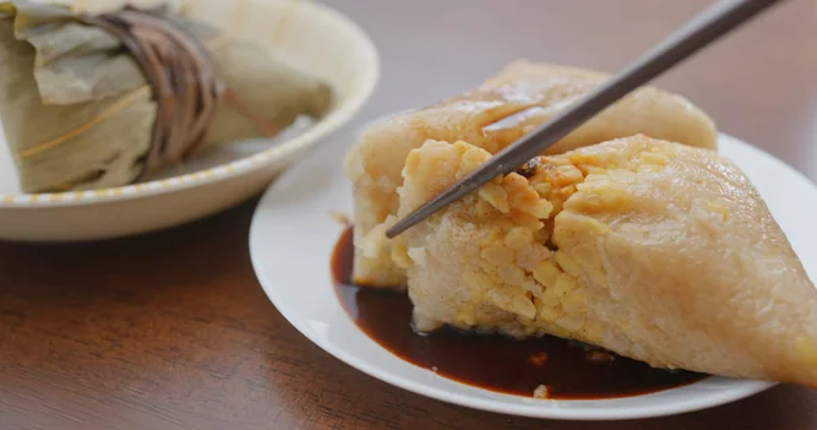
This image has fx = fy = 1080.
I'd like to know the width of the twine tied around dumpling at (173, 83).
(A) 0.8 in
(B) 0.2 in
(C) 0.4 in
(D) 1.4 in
A
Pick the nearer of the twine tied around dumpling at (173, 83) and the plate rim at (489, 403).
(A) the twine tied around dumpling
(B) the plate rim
B
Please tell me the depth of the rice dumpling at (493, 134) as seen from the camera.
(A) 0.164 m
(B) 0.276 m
B
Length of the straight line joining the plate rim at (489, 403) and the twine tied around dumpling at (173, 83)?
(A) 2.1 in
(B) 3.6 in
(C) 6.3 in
C
